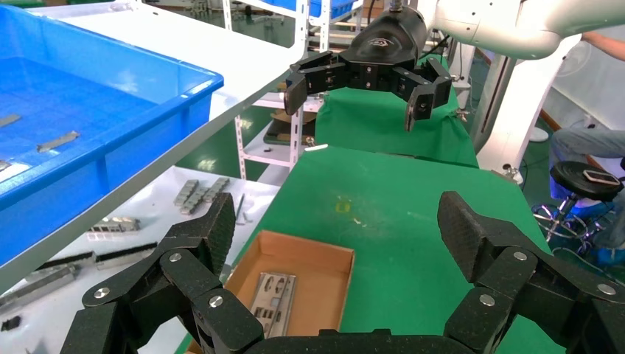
How far does the camera sit from the spot at pixel [568, 95]?
(1) 1335.5 cm
(2) 293.2 cm
(3) 625.8 cm
(4) 2850.3 cm
2
What's the straight distance from the spot at pixel [596, 147] over to the spot at pixel [102, 213]?
(1) 130.3 cm
(2) 250.3 cm
2
Estimate, in the real 3D scene, the distance from the spot at pixel [503, 20] to the spot at pixel [93, 23].
(1) 77.5 cm
(2) 10.4 cm
(3) 20.4 cm
(4) 39.7 cm
1
Depth check: is the spot at pixel [596, 147] in front of the spot at pixel [93, 23] from the camera's point of view?
(1) Yes
(2) No
2
Report the depth difference of the spot at pixel [503, 20] with respect to the spot at pixel [102, 213].
(1) 20.4 cm
(2) 10.9 cm
1
What's the z-distance of the spot at pixel [371, 268] from the camera?
(1) 59.4 cm
(2) 30.6 cm
1
